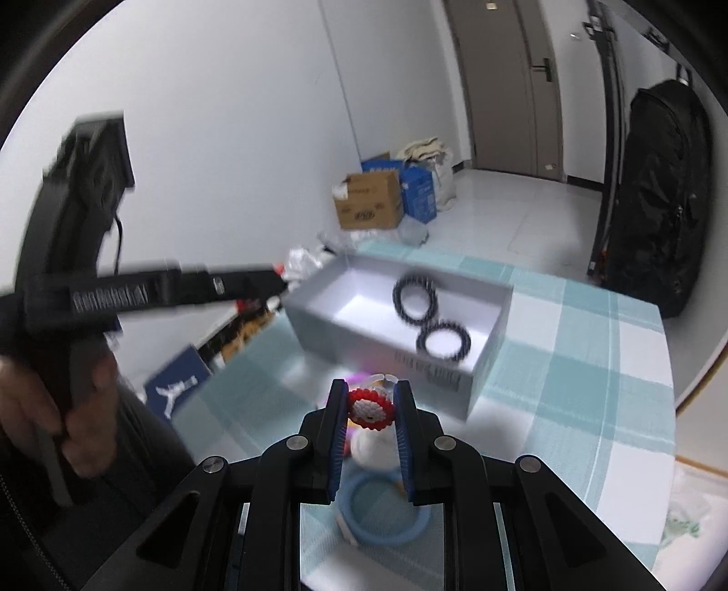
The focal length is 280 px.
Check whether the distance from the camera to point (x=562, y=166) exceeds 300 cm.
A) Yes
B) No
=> B
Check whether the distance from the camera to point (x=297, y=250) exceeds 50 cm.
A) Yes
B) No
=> A
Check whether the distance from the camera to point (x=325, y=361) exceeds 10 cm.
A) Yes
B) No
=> A
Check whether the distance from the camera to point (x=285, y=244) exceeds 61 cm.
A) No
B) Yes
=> B
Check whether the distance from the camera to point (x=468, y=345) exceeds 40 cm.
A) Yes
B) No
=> B
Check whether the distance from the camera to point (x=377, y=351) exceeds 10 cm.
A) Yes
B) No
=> A
